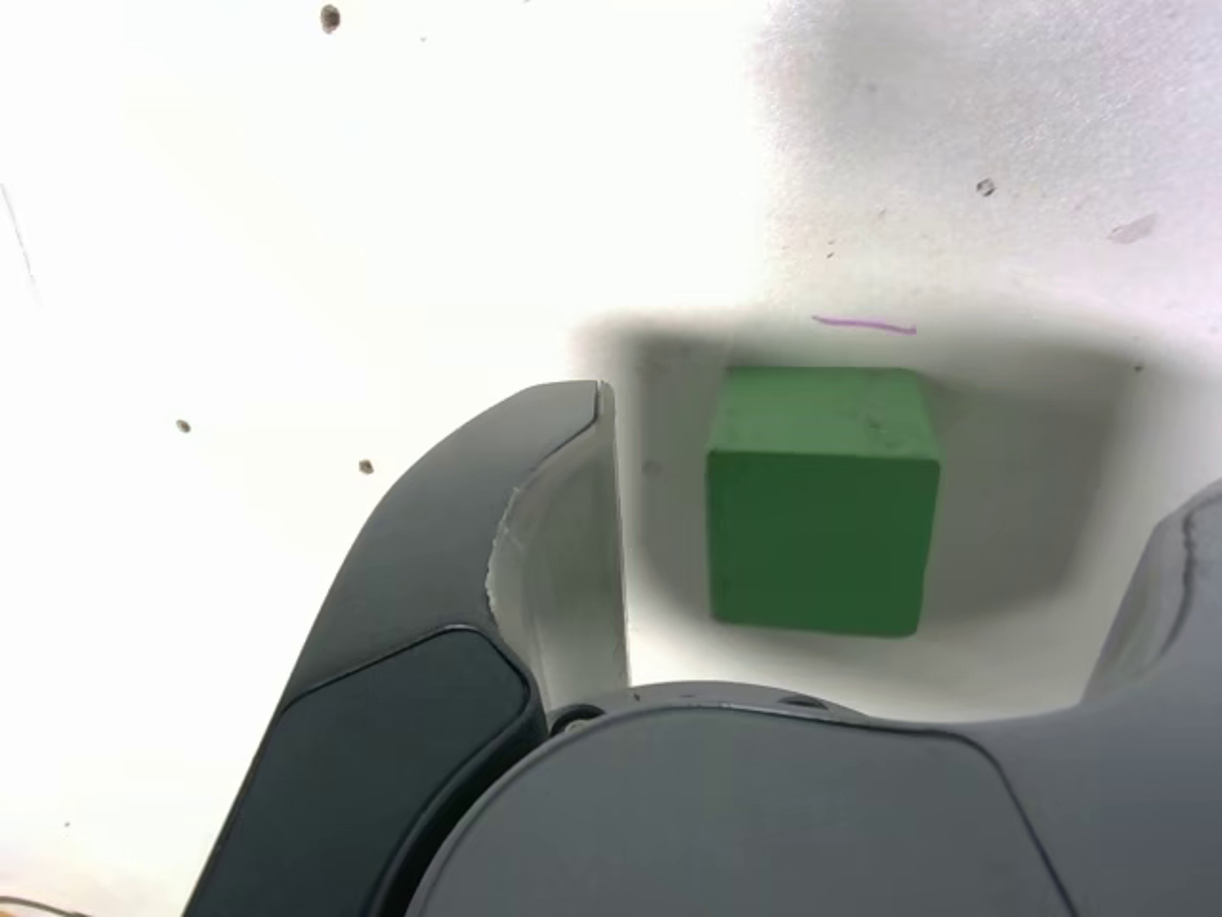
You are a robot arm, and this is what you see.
Before I do anything, I need to know how wide the cube seen at <823, 499> is. In cm, please. A rough figure will do. Say it as you would aloud.
four centimetres
